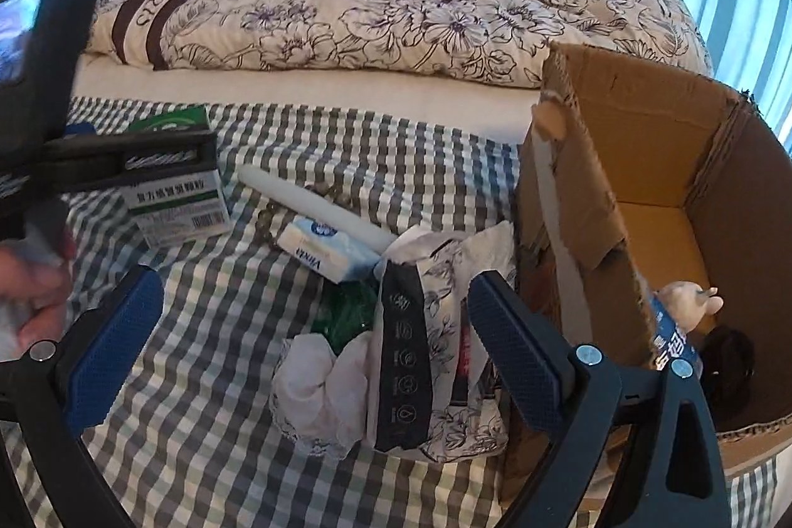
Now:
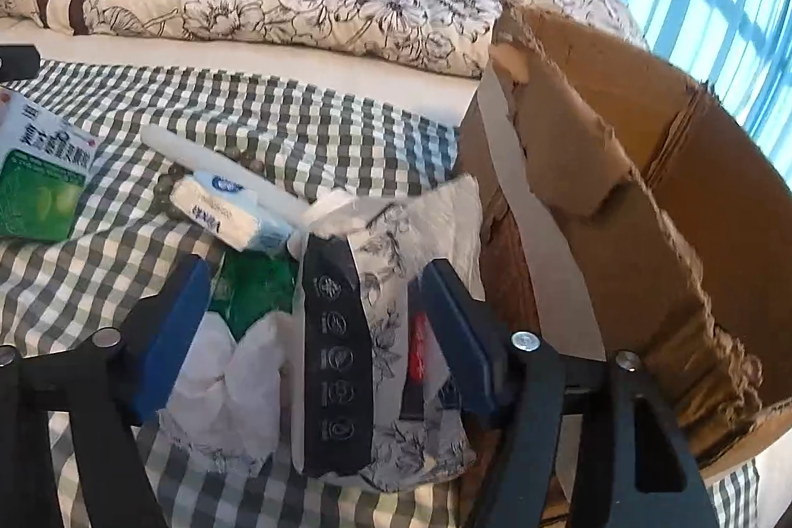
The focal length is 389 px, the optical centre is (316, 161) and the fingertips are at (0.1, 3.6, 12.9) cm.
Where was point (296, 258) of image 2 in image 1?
[378, 280]
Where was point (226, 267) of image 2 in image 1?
[324, 293]
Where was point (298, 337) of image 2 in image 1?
[376, 343]
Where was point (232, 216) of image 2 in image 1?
[330, 256]
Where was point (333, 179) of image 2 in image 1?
[411, 206]
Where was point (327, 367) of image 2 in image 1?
[398, 365]
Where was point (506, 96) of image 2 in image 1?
[550, 145]
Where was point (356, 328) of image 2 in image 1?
[419, 335]
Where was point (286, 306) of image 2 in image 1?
[371, 321]
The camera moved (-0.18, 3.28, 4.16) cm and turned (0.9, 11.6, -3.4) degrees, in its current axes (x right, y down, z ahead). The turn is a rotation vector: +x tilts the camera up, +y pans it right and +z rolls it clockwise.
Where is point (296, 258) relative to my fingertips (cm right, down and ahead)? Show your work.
Match in image 1: (378, 280)
Lens distortion: too large to triangulate
Depth by eye ≈ 20.1 cm
Right of the camera ≈ -1.1 cm
Down from the camera ≈ 5.2 cm
From the fingertips = (right, down, depth) − fingertips = (-1.1, 5.2, 20.1) − (0.1, 3.6, 12.9) = (-1.2, 1.6, 7.2) cm
Between the fingers? no
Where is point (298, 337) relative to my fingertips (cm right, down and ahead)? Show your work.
Match in image 1: (376, 343)
Lens distortion: too large to triangulate
Depth by eye ≈ 13.4 cm
Right of the camera ≈ -0.7 cm
Down from the camera ≈ 6.6 cm
From the fingertips = (right, down, depth) − fingertips = (-0.7, 6.6, 13.4) − (0.1, 3.6, 12.9) = (-0.8, 3.0, 0.5) cm
Between the fingers? no
